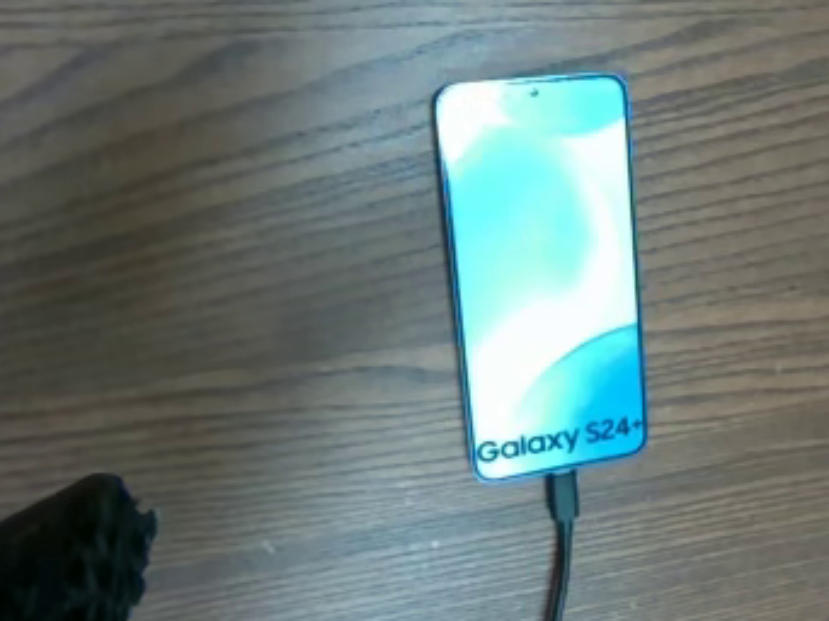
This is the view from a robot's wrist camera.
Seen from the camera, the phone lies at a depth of 30.0 centimetres.
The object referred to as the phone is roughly 15.8 centimetres long.
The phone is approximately 7.5 centimetres in width.
